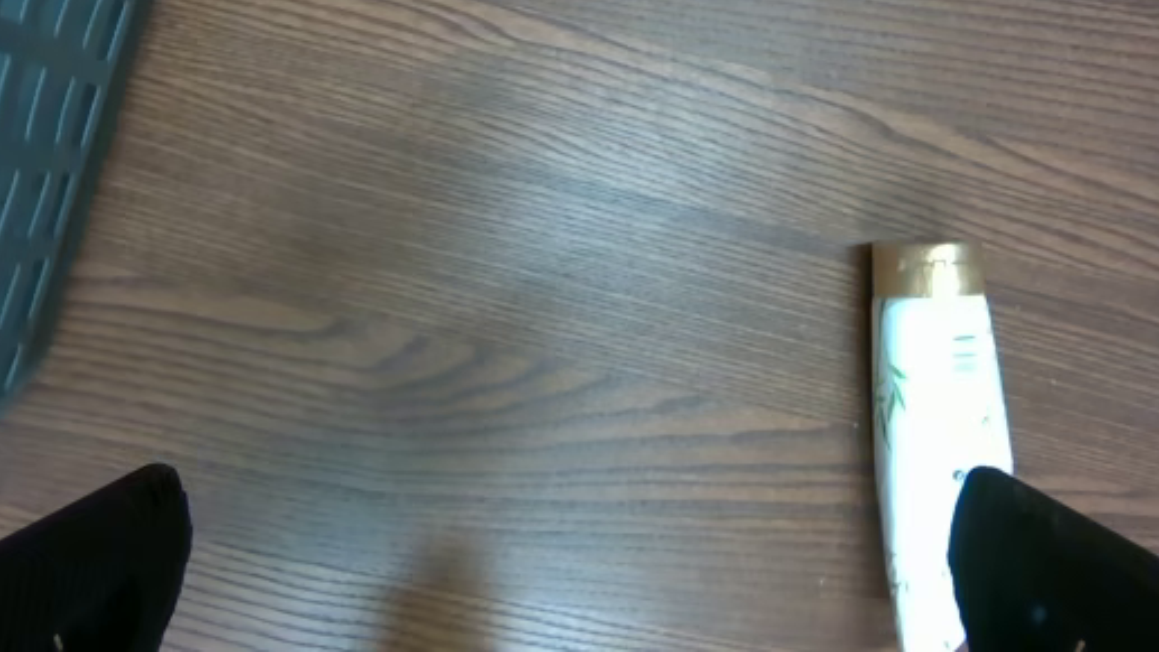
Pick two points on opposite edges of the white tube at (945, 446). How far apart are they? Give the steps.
True span: about 6.1 cm
Opposite edges: (874, 449), (1009, 444)
Apparent span = sqrt((1009 - 874)^2 + (449 - 444)^2) = 135 px
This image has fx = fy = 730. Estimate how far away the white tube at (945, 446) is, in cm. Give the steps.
Distance from the camera = focal length * true span / apparent span = 730 * 6.1 / 135 = 33.0 cm
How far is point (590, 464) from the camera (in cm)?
35.8
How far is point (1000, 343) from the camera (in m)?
0.375
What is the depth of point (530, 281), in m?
0.352
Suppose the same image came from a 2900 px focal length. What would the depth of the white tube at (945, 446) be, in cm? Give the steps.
Distance from the camera = focal length * true span / apparent span = 2900 * 6.1 / 135 = 131.0 cm
